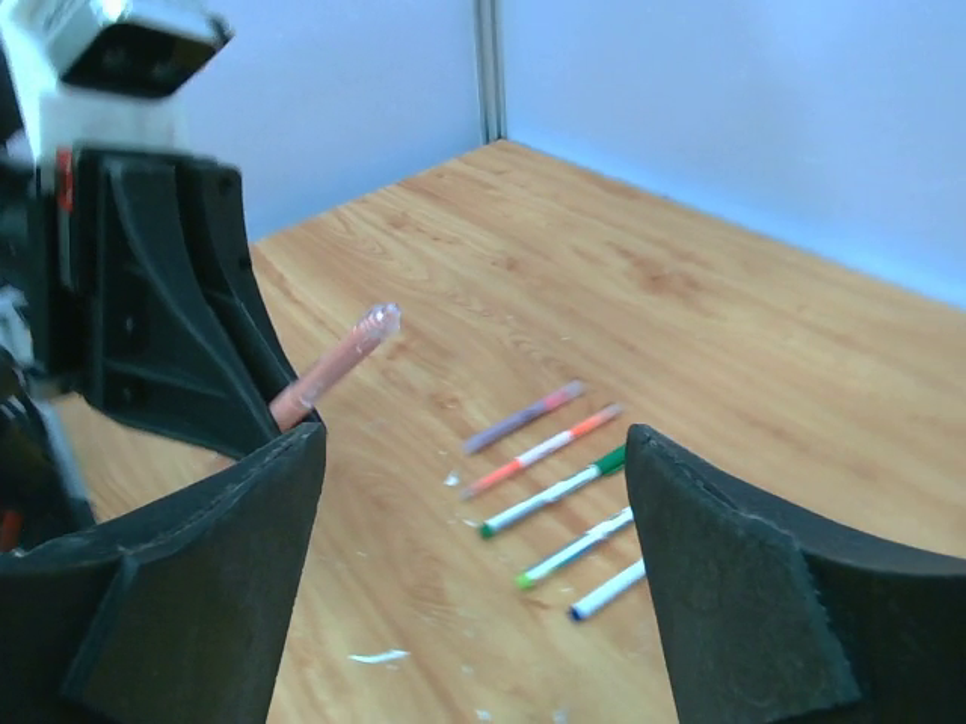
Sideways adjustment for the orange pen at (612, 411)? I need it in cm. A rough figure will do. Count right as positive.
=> +12
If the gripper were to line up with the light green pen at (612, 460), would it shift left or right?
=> right
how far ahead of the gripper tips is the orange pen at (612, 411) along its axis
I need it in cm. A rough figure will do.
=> 20
